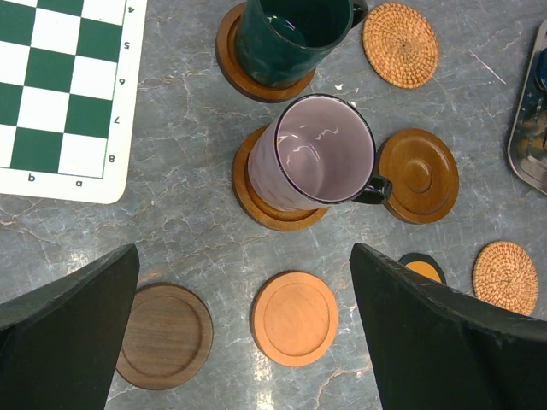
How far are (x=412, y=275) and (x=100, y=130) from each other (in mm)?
302

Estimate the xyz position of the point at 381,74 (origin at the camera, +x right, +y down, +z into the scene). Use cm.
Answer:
(12.4, -15.0, 43.5)

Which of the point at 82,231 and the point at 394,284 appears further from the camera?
the point at 82,231

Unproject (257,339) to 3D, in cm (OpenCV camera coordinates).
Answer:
(-1.5, 12.5, 34.2)

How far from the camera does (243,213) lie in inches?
14.18

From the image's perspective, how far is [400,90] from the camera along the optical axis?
1.467 ft

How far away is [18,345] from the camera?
0.067 m

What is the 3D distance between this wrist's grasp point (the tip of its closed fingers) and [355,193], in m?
0.167

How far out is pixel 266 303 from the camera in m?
0.350

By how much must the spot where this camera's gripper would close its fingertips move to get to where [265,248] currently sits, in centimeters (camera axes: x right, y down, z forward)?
(0.4, 2.4, 21.5)

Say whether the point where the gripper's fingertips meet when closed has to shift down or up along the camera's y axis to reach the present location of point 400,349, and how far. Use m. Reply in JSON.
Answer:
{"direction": "down", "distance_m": 0.021}

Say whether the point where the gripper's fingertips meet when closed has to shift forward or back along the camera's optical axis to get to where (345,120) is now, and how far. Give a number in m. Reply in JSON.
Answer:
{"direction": "forward", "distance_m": 0.168}

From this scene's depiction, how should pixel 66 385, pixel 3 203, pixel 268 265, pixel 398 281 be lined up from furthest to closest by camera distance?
pixel 268 265
pixel 3 203
pixel 398 281
pixel 66 385

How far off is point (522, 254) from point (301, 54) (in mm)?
377

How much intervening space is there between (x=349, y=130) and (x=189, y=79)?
0.162m

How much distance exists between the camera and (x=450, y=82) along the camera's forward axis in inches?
18.79

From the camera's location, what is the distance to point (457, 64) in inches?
19.11

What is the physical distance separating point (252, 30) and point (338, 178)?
149 mm

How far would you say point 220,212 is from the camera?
13.86 inches

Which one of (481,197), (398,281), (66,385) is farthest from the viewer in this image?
(481,197)

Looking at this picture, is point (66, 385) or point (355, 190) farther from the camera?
point (355, 190)

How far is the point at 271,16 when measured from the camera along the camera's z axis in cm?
38.0

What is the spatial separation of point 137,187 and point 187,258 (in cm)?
7.9

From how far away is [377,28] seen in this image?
0.441 m

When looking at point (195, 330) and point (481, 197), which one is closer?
point (195, 330)

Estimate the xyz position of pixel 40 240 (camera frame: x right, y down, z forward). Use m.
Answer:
(-0.195, 0.030, 0.295)

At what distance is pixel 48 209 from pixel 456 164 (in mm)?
446
